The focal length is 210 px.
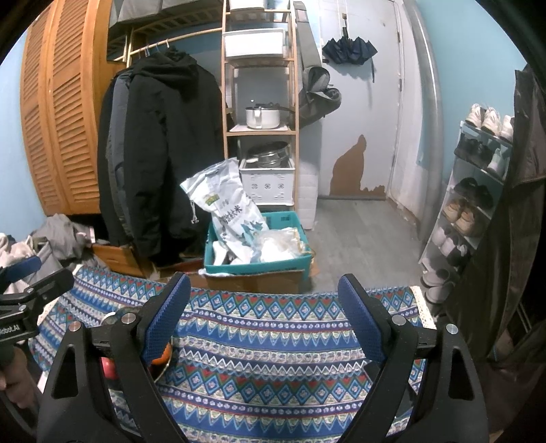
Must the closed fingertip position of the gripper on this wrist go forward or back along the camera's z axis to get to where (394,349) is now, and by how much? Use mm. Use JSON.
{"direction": "back", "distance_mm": 76}

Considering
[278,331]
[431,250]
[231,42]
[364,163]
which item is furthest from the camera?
[364,163]

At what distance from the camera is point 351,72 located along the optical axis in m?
1.20

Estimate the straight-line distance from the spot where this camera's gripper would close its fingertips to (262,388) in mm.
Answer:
349

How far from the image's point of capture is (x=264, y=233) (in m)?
0.68

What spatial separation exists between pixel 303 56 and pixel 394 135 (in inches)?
48.37

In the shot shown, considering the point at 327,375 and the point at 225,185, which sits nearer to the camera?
the point at 327,375

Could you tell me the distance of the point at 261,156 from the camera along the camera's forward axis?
0.91 metres

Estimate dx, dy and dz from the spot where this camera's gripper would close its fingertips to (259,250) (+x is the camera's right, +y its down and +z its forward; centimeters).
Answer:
(-1.7, 6.3, 56.4)

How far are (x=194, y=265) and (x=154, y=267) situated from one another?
0.31m

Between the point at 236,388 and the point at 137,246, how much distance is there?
0.61 meters

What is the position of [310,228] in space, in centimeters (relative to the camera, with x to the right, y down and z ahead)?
(31.0, 5.6, 138.7)

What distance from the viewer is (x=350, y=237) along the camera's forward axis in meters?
1.31

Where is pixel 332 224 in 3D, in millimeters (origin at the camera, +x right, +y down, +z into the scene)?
(489, 26, 1444)

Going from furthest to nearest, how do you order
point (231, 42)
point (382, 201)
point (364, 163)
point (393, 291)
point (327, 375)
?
point (382, 201) > point (364, 163) > point (231, 42) > point (393, 291) > point (327, 375)

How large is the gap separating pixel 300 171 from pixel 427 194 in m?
0.94

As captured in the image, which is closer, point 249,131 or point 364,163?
point 249,131

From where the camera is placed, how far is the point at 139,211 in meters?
0.63

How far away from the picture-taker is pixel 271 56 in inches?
24.08

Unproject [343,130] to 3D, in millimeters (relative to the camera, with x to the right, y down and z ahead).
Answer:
(624, -706, 1458)

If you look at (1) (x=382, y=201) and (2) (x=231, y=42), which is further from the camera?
(1) (x=382, y=201)

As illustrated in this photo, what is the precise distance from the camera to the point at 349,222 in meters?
1.46

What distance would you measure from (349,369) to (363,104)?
1.68m

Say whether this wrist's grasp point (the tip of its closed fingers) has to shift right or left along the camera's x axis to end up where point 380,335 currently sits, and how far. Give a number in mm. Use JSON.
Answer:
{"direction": "right", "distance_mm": 43}

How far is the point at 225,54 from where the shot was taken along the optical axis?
1.941ft

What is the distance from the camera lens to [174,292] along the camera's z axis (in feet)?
0.29

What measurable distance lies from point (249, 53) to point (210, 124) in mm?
329
